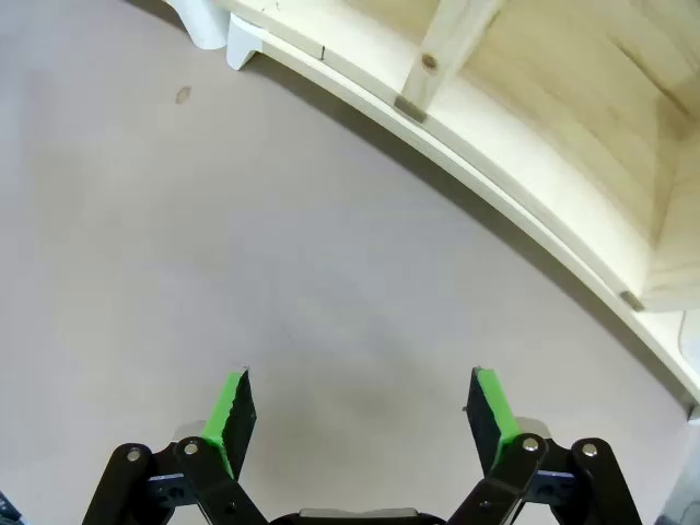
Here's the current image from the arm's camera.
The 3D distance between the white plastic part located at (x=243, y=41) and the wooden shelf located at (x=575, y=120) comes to 23.3 cm.
